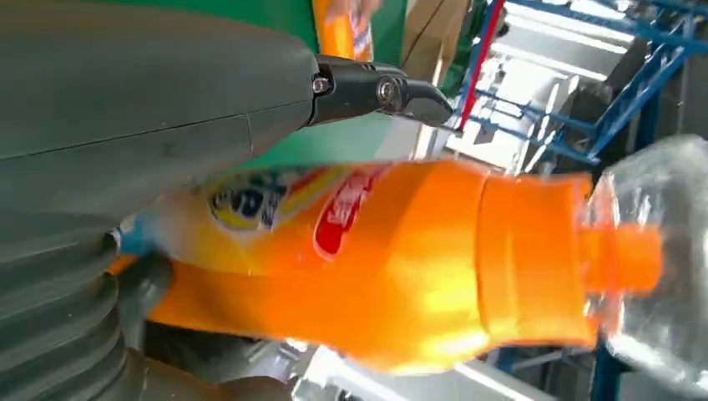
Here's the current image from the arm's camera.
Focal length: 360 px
Find the distance between point <260, 18> and the camera. [centimetres] Digits only.
39.9
